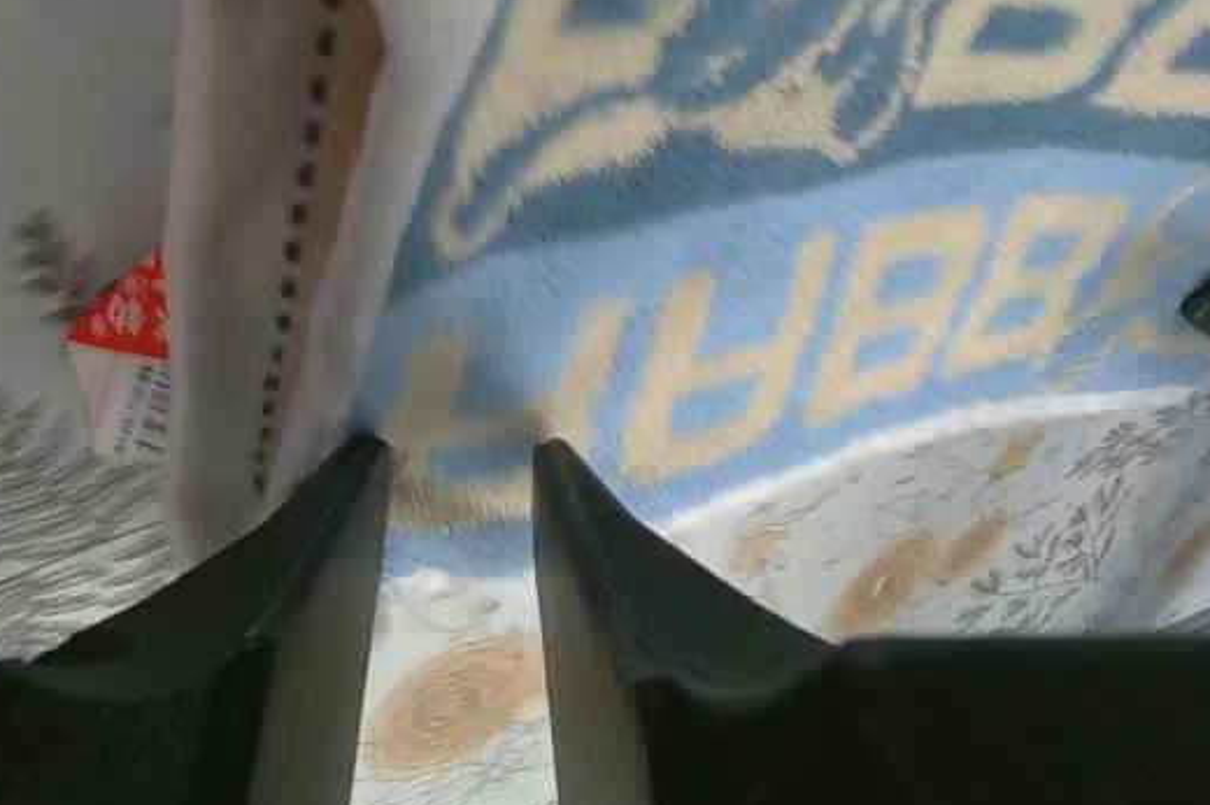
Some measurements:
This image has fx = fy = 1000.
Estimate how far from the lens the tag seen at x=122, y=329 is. 12.4 cm
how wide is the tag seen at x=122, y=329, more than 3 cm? No
